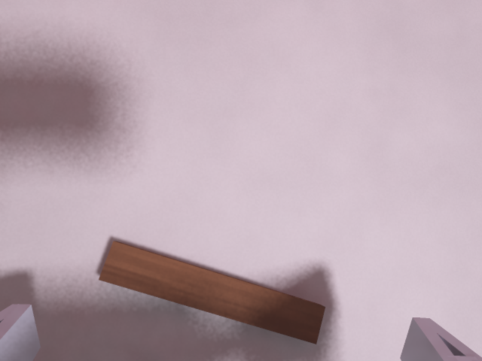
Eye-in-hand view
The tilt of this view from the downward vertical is 14 deg.
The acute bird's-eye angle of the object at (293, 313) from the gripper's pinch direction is 15 deg.
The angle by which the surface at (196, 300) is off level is 0 deg.
